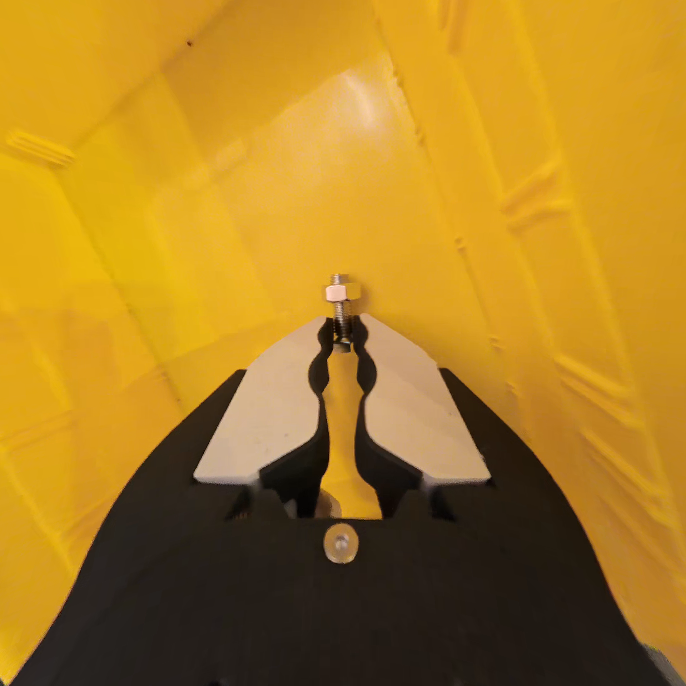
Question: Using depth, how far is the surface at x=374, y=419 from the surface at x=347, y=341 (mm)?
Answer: 60 millimeters

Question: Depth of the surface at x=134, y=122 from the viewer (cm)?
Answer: 14.5 centimeters

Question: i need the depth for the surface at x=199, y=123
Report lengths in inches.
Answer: 5.4 inches

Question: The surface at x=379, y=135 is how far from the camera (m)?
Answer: 0.122 meters

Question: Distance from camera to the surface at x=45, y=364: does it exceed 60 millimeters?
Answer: yes

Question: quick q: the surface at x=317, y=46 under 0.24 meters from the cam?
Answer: yes

